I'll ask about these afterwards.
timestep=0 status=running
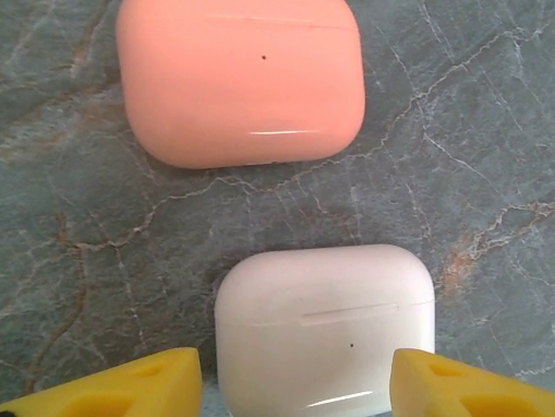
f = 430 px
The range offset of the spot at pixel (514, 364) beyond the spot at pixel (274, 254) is 0.042 m.
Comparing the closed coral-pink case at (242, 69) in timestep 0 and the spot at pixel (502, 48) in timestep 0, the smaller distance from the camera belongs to the closed coral-pink case at (242, 69) in timestep 0.
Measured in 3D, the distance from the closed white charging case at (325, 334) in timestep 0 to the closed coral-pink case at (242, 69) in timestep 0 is 0.064 m.
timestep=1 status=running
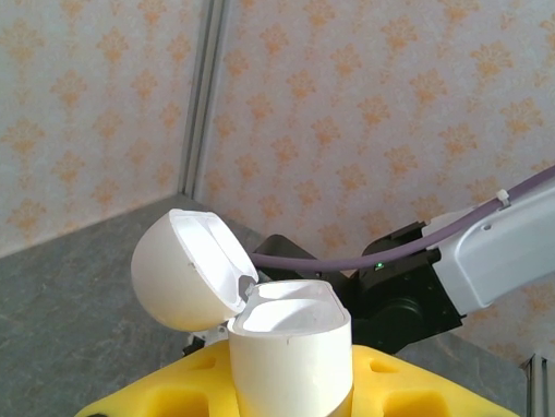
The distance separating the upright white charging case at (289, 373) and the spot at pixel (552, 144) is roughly 0.668 m.
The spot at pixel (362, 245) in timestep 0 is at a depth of 0.128 m.
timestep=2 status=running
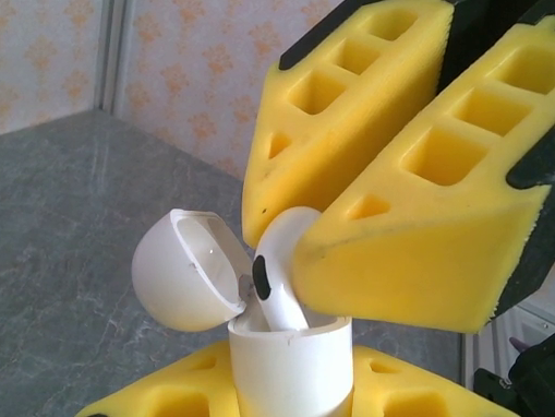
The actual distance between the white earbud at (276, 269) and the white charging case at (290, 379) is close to 0.018 m.
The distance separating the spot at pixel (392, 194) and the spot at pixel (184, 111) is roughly 0.767 m.
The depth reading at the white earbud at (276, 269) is 0.073 m.
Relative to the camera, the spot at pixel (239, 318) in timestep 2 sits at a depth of 0.074 m.
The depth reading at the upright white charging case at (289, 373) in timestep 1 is 0.065 m.
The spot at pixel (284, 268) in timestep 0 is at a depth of 0.101 m.
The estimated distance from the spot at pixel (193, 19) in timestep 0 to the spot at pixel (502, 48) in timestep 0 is 0.115 m.
